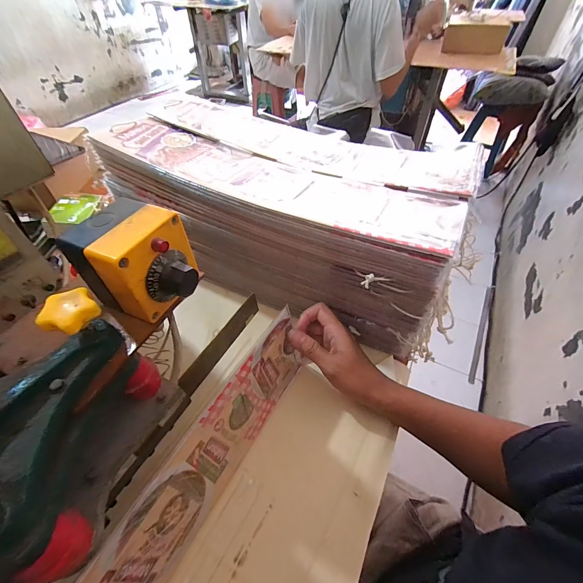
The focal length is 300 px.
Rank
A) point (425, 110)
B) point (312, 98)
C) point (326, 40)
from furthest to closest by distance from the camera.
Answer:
1. point (425, 110)
2. point (312, 98)
3. point (326, 40)

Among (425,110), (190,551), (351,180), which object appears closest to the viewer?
(190,551)

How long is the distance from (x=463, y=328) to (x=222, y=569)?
59.72 inches

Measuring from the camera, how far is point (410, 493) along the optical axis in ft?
1.75

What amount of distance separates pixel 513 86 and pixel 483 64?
2.919ft

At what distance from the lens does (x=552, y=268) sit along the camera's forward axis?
1085 mm

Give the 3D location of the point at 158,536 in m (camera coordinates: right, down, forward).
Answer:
(-0.124, 0.227, 0.275)

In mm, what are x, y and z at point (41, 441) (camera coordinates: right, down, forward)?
(-166, 99, 196)

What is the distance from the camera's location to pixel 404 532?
45.3cm

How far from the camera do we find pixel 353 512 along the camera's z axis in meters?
0.34

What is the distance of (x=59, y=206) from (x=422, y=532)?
91.7 cm

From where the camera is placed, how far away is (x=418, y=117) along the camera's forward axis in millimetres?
2051

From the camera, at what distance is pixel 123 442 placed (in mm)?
260

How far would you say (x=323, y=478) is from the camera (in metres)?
0.36

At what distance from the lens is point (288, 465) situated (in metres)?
0.36

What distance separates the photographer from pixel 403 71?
1.35m

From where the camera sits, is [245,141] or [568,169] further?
[568,169]

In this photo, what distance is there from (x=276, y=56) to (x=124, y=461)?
1.98 meters

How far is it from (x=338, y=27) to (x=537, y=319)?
1.37m

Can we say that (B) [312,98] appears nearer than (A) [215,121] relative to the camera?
No

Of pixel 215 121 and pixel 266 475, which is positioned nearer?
pixel 266 475

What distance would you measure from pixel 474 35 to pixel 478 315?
1421 millimetres

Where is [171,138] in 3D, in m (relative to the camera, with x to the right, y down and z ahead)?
(-0.200, -0.257, 0.495)
